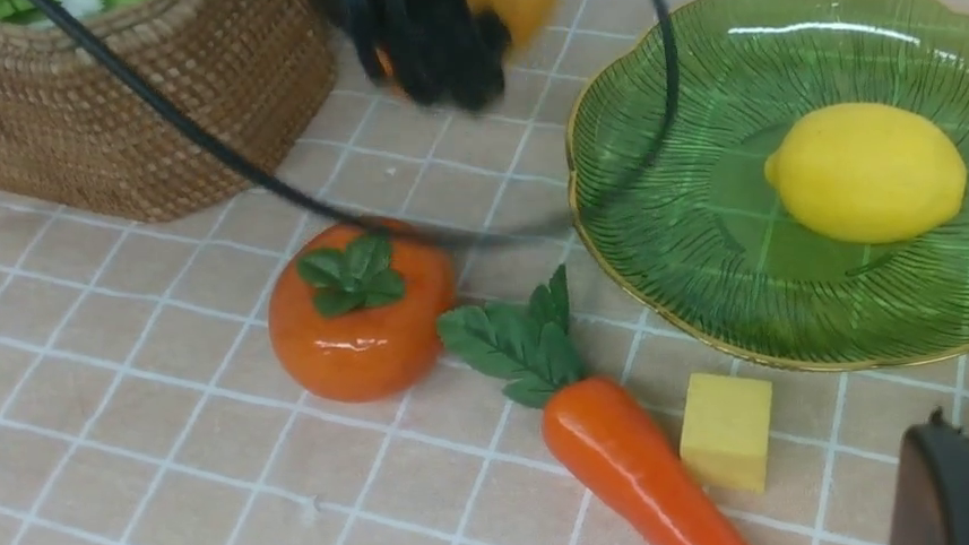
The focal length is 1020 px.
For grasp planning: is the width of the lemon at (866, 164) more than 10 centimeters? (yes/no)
No.
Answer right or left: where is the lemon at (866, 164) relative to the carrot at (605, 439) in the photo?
Right.
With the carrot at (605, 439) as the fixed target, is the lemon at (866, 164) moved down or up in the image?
Down.
